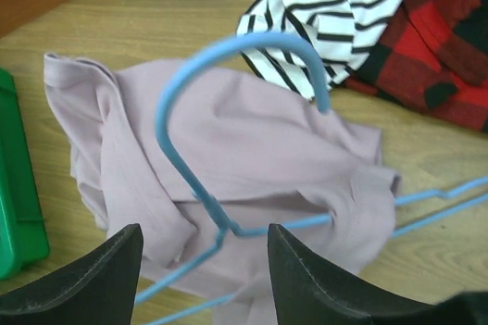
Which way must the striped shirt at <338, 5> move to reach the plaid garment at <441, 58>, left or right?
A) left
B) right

B

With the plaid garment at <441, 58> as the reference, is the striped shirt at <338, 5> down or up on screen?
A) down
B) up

B

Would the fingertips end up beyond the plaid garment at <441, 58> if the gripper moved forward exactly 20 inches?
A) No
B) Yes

B

